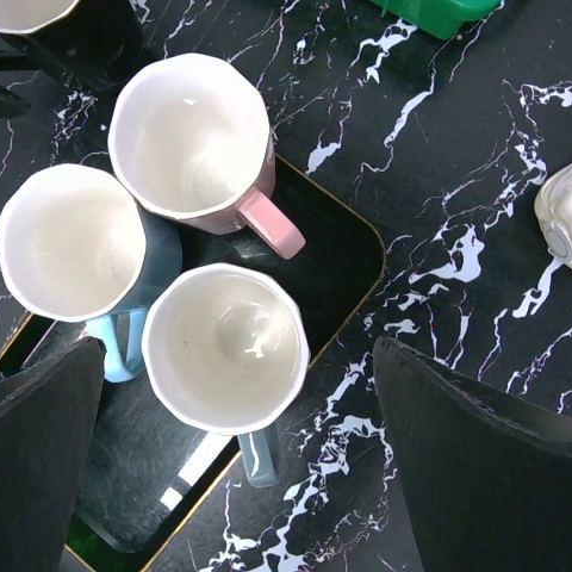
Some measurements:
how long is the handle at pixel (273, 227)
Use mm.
39 mm
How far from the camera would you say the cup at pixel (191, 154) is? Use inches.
12.6 in
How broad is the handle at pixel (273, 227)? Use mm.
16 mm
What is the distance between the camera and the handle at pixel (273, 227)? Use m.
0.237 m
